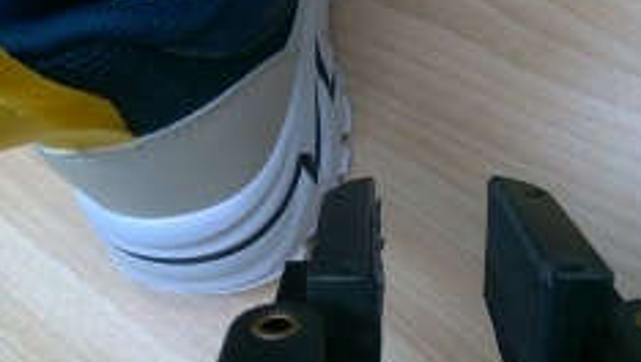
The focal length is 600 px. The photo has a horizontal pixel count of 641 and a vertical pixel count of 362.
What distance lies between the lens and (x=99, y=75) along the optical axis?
4.31 inches

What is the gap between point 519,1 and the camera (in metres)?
0.193

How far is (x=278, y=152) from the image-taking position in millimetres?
161

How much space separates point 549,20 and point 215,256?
129 mm

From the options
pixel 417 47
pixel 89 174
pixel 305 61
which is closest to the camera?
pixel 89 174

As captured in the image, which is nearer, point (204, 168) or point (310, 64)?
point (204, 168)

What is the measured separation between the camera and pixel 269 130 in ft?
0.508

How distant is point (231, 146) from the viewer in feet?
0.474

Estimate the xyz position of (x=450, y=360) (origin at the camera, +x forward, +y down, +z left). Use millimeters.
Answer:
(174, 53, -39)

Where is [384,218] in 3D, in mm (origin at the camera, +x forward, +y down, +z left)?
(188, 12, -21)

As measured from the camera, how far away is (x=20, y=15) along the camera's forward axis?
0.139 m

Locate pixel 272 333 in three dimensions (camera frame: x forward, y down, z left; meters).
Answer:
(0.073, 0.018, 0.006)

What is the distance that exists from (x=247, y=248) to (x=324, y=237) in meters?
0.083

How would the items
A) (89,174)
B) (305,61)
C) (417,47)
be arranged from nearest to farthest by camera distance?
(89,174) < (305,61) < (417,47)

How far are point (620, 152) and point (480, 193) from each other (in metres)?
0.045

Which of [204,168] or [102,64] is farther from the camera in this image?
[204,168]

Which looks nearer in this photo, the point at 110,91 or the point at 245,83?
the point at 110,91

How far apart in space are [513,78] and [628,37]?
3.9cm

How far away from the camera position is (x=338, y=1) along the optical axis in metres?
0.209

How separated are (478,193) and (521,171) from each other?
0.015 metres

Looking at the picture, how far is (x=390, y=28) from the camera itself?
7.94 inches

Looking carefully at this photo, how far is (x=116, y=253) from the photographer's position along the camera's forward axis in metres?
0.177
